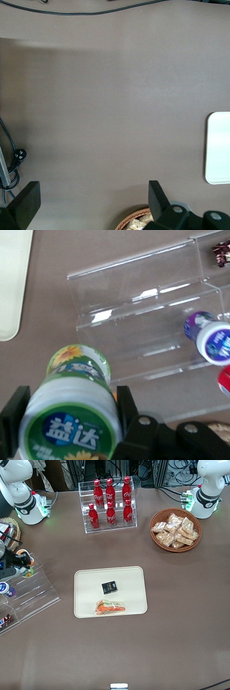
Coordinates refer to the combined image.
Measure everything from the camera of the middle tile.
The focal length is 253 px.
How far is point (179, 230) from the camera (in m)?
0.452
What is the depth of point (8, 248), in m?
0.472
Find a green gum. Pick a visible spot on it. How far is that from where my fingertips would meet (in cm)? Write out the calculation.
Where the fingertips would meet: at (75, 395), depth ≈ 15.5 cm
Green gum: at (71, 419), depth ≈ 12.1 cm
Ahead = object depth − fingertip depth = 12.1 − 15.5 = -3.4 cm
Right of the fingertips ≈ 0.0 cm
Down from the fingertips ≈ 0.0 cm
Straight-line distance = √(ahead² + right² + down²) = √((-3.4)² + 0.0² + 0.0²) = 3.4 cm
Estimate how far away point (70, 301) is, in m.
0.490
